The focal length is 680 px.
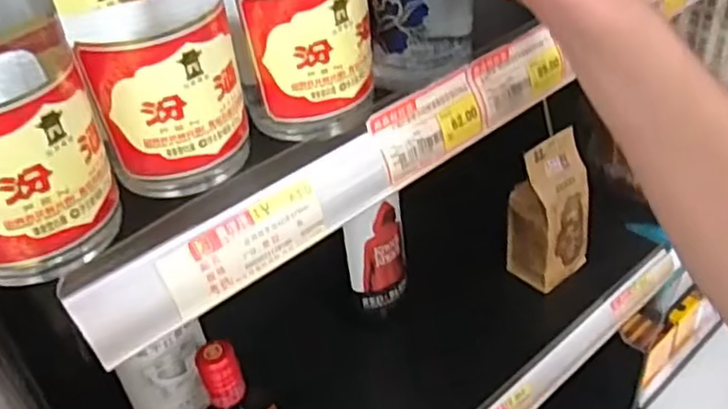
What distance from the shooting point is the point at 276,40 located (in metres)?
0.310

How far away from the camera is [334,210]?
0.323 m

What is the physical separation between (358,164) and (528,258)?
393 millimetres

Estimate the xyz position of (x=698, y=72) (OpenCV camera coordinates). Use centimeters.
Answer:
(14.6, -5.8, 29.7)

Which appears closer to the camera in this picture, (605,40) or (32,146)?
(32,146)

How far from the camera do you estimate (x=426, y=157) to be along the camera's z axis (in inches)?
13.84

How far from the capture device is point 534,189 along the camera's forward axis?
62.4cm

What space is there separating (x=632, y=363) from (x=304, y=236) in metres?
0.673

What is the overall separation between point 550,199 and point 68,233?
18.02 inches

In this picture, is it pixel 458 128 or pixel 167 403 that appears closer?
pixel 458 128

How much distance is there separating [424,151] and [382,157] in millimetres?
26

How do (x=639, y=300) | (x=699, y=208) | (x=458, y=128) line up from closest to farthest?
(x=699, y=208), (x=458, y=128), (x=639, y=300)

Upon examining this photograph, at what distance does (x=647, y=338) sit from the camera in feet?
2.790

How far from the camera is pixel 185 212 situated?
0.285 meters

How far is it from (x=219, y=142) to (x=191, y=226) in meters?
0.047

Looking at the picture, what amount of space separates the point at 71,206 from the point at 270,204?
81 millimetres

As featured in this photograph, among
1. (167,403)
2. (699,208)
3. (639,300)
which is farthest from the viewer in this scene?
(639,300)

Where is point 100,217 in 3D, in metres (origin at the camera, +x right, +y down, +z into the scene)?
(-0.111, 0.006, 0.286)

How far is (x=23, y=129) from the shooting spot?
24.3 centimetres

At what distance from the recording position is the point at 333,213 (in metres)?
0.322

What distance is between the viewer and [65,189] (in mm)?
264

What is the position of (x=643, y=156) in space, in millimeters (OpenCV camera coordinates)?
(134, -23, 326)

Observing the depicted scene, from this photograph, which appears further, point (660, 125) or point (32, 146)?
point (660, 125)
